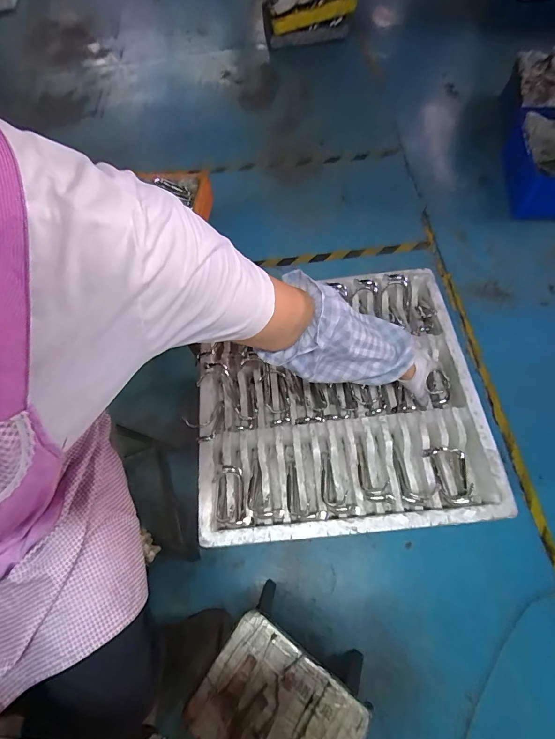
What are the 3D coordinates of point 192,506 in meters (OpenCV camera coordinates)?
(-0.279, 0.451, 1.194)

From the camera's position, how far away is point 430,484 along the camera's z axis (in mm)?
676

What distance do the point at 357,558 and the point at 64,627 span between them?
0.83m

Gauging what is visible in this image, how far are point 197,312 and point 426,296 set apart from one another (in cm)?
70.8

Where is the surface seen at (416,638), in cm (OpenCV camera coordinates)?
(38.4, 74.3, 99.9)

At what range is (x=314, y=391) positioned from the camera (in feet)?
2.52

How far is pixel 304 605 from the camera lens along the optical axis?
3.510 ft

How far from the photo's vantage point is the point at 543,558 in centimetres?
107.8

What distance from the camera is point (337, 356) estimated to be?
495 mm

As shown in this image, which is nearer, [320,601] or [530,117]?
[320,601]

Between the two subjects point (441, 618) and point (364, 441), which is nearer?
point (364, 441)

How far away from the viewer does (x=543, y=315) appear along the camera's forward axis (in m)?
1.55

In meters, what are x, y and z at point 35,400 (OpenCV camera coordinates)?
(-0.163, 0.021, 0.243)

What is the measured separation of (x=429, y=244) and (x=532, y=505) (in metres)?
1.20

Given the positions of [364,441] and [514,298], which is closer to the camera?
[364,441]

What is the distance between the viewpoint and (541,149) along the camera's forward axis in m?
1.87

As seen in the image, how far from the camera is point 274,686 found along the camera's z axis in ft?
2.19

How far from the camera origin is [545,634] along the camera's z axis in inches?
39.31

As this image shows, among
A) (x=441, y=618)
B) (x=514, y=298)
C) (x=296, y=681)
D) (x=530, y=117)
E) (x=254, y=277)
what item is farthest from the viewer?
(x=530, y=117)

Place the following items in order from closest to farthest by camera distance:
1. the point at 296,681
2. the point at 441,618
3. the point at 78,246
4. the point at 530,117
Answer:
1. the point at 78,246
2. the point at 296,681
3. the point at 441,618
4. the point at 530,117

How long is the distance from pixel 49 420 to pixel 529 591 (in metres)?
1.30

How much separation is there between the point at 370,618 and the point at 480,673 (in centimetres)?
28.8

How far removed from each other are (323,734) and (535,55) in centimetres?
301.9
